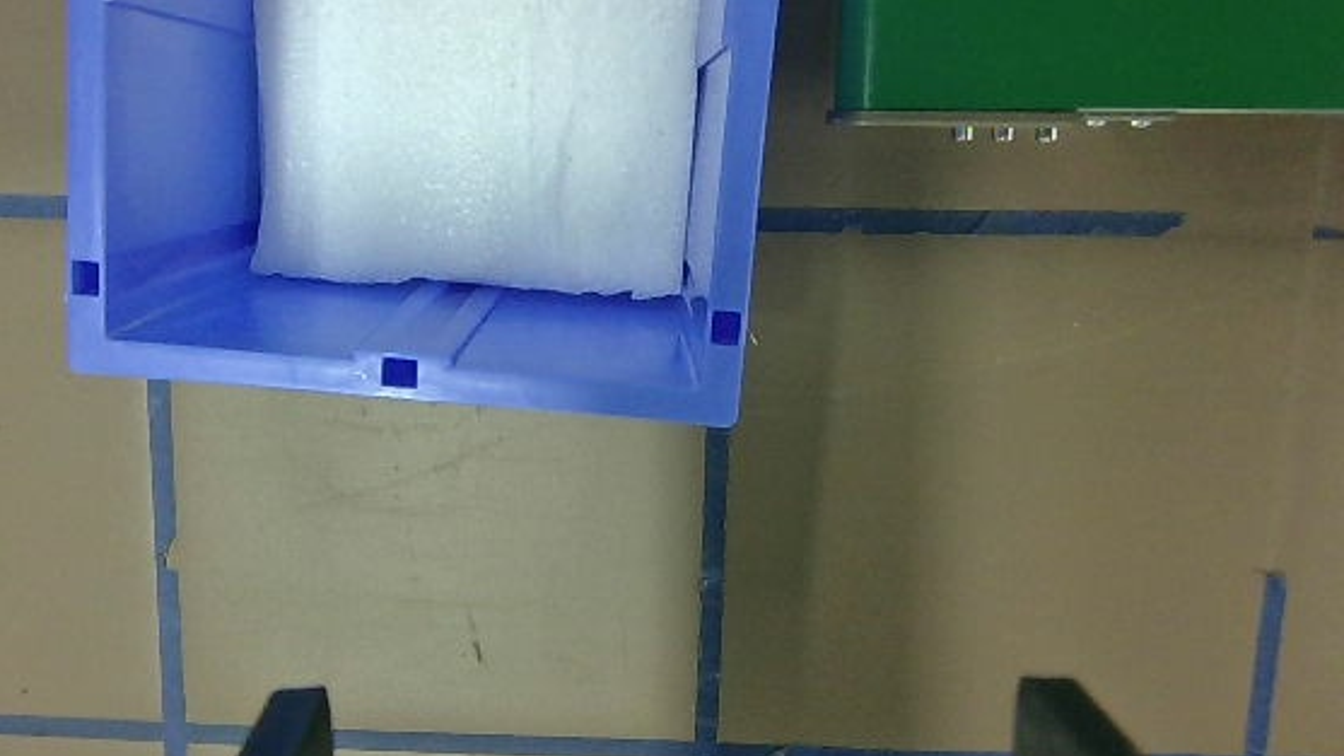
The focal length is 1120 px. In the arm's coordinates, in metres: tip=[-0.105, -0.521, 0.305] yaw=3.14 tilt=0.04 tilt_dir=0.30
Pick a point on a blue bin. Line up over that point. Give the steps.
Blue bin: at (167, 300)
Where the gripper would land: (644, 433)
Gap right in the image ≈ -0.155 m
Gap up in the image ≈ 0.039 m
Image right, in the arm's axes = (cos(yaw), sin(yaw)) = (cos(3.14), sin(3.14)) = (-1.000, 0.002)
Image up, in the arm's axes = (-sin(yaw), cos(yaw)) = (-0.002, -1.000)
Move = gap right × image right + gap up × image up = -0.155 × (-1.000, 0.002) + 0.039 × (-0.002, -1.000) = (0.155, -0.039) m
Target = tip + move = (-0.105, -0.521) + (0.155, -0.039) = (0.050, -0.560) m
Distance to move = √(0.155² + (-0.039)²) = 0.160 m
Lined up to begin with (within 0.02 m)? 0.160 ≥ 0.02, so no
